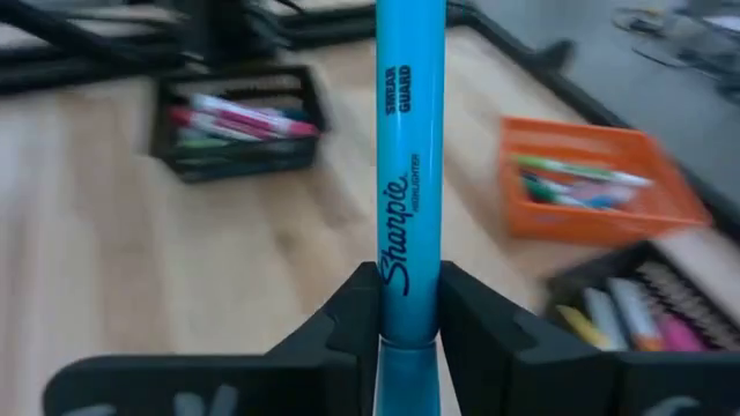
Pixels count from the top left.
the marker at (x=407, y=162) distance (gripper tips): 0.037 meters.
